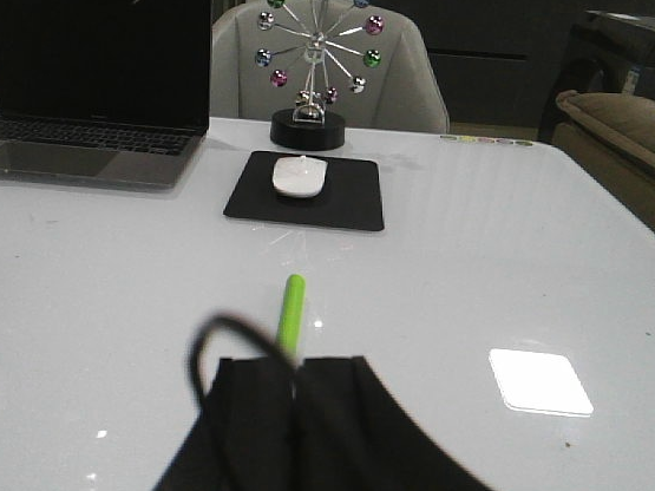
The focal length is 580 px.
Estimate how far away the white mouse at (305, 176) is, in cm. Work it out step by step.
Physical size ~ 5.8 cm
Opposite edges: (273, 172), (324, 179)
Size in pixels = sqrt((324 - 273)**2 + (179 - 172)**2) = 51 px
Depth = focal length * physical size / size in pixels = 580 * 5.8 / 51 = 66.0 cm
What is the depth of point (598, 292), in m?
0.498
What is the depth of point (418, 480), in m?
0.078
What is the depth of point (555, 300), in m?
0.482
